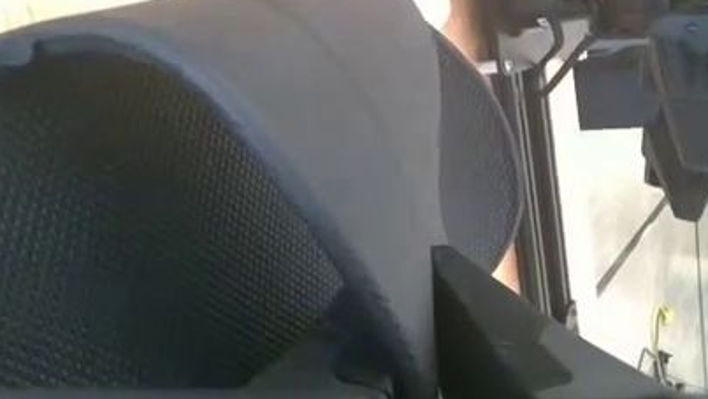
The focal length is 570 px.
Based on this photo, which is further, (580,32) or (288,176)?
(580,32)

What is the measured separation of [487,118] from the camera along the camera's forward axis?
20.6 centimetres

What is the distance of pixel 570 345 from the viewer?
6.9 cm

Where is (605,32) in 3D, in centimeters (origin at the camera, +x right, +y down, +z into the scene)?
(19.4, -12.9, 43.7)

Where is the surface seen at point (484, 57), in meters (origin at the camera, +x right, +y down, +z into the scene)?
(0.115, -0.127, 0.503)

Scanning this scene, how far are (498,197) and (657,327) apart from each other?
3903mm

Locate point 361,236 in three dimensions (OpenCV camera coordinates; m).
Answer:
(0.001, 0.005, 0.079)

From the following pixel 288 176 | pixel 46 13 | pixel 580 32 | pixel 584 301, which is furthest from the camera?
pixel 584 301

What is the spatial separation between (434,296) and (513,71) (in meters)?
0.46

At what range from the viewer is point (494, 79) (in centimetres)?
52.3

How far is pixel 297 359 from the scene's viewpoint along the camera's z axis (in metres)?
0.07

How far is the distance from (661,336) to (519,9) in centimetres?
374.4

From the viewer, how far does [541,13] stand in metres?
0.48

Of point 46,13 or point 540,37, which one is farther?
point 540,37

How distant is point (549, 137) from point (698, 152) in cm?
30.4

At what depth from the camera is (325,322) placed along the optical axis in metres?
0.07

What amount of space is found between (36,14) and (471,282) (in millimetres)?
236

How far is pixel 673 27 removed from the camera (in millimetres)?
270

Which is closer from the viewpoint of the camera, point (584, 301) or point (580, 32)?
point (580, 32)

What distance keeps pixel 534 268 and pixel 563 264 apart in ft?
0.16

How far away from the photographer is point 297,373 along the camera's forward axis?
0.202ft

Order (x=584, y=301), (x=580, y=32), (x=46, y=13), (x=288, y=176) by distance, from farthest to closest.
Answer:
(x=584, y=301), (x=580, y=32), (x=46, y=13), (x=288, y=176)

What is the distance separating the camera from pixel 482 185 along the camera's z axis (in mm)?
203
